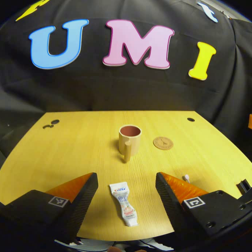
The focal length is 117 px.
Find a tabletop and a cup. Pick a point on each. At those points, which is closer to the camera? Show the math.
Tabletop: at (69, 149), depth ≈ 42.1 cm
Cup: at (129, 138), depth ≈ 36.3 cm
Comparison: 36.3 < 42.1
Answer: cup
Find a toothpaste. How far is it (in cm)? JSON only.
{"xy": [123, 203], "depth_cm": 22.8}
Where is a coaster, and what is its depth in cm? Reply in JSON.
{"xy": [162, 143], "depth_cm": 49.2}
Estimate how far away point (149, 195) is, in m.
0.268
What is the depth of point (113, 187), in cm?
28.3
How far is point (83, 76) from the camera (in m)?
0.543
